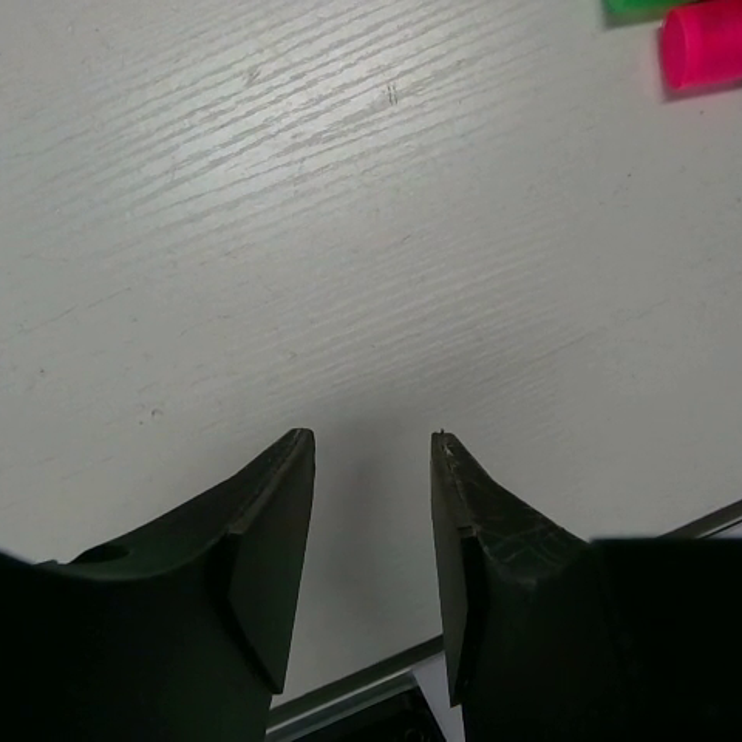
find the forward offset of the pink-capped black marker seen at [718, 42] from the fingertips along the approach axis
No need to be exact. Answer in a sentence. For the fingertips to be even with the pink-capped black marker seen at [718, 42], the arm must advance 14 cm.
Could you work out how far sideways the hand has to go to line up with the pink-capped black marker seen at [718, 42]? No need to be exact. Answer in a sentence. The lateral shift required before the jaws line up with the pink-capped black marker seen at [718, 42] is 12 cm right.
